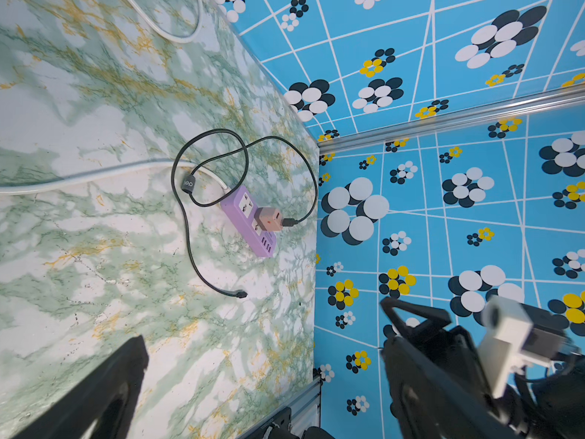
Q1. does the purple power strip near (240,206) fall within 50 cm of gripper tips
Reply YES or NO.
A1. YES

